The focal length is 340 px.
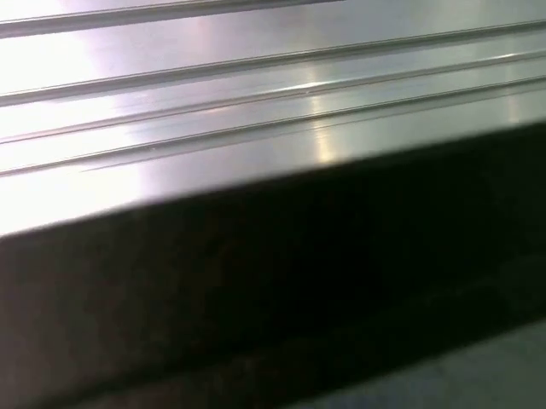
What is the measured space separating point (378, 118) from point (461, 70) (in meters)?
0.07

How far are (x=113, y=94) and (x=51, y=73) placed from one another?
3.4 cm

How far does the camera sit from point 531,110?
20.6cm

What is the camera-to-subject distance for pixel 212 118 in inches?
7.31

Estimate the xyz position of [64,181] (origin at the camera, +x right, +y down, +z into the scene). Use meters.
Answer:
(-0.105, -0.014, 0.170)

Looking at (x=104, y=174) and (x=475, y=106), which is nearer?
(x=104, y=174)

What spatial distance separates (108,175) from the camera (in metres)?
0.17

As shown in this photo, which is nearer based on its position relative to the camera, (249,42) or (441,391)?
(441,391)

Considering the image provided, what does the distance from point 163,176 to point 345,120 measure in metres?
0.11

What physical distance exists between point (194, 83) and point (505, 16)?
0.20 meters

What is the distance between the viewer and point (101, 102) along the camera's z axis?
0.594 feet

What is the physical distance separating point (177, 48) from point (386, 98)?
12.5 centimetres

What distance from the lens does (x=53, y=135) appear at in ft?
0.57

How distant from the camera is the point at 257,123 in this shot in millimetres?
188

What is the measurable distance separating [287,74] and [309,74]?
1.3cm

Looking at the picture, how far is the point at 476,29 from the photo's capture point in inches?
8.49

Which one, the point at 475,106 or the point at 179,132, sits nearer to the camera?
the point at 179,132

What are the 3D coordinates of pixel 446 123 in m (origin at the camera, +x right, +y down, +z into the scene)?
(0.104, -0.051, 0.200)

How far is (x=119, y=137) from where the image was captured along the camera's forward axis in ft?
0.58

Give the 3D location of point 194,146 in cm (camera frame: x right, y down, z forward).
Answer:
(-4.1, -3.4, 18.1)

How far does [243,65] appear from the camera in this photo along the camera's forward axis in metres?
0.20
